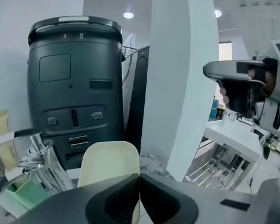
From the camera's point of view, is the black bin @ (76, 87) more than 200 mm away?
Yes.
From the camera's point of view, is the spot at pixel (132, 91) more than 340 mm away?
Yes.
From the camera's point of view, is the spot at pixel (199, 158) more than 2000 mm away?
No.
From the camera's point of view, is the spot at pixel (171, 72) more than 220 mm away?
Yes.
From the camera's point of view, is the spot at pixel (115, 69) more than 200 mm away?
Yes.
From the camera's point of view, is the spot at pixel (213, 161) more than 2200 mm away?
No.
